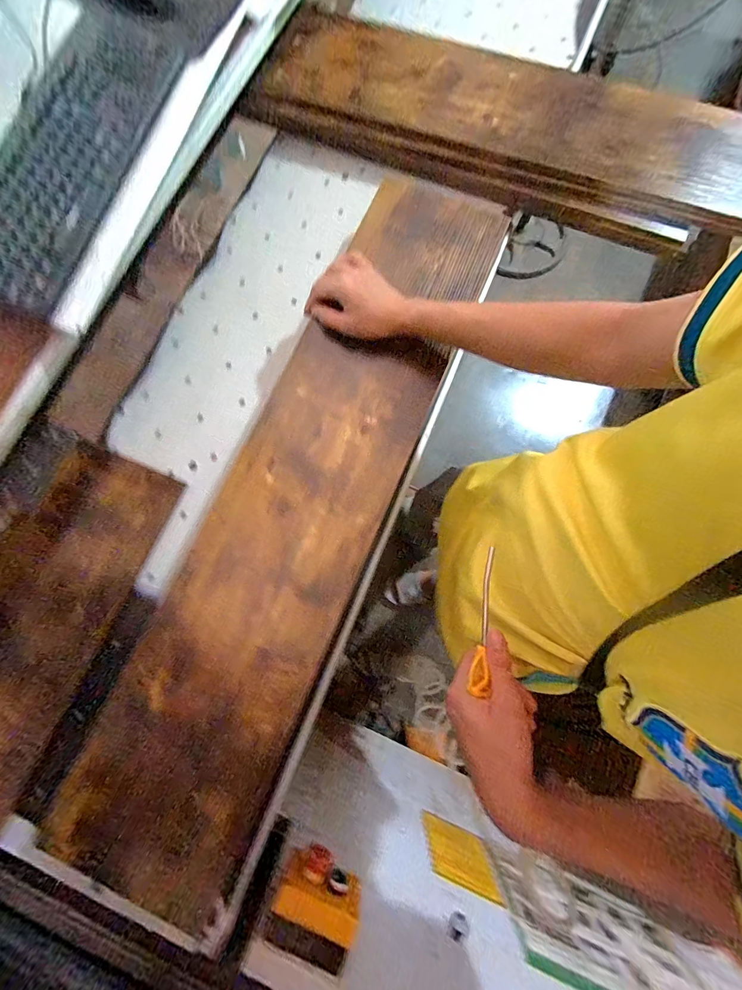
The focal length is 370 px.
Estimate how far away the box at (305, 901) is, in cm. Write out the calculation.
Endpoints: (327, 848), (290, 955)
Physical span: about 15.1 cm
Span in pixels = sqrt((327 - 290)^2 + (955 - 848)^2) = 113 px
Depth = focal length * physical span / span in pixels = 370 * 15.1 / 113 = 49.4 cm
